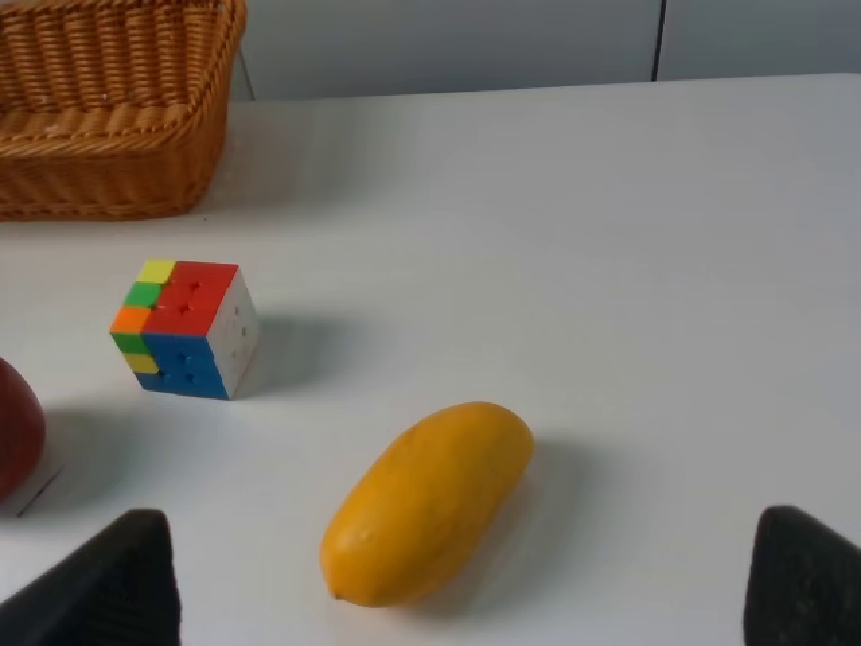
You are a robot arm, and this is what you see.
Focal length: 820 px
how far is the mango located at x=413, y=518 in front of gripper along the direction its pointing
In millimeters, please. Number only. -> 184
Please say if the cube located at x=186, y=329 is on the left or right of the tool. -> left
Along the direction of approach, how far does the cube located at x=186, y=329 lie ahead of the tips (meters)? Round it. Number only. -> 0.30
